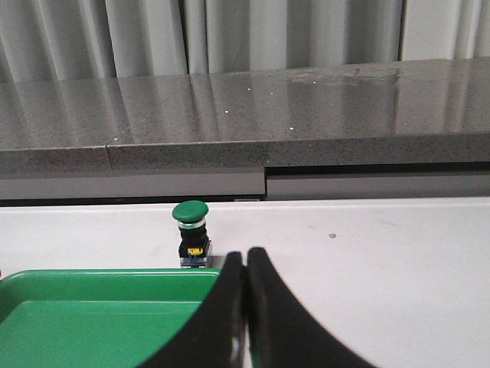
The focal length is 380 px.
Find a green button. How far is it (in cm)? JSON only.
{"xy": [187, 212], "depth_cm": 39.5}
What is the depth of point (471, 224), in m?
0.474
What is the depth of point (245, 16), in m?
1.042
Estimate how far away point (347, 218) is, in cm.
50.6
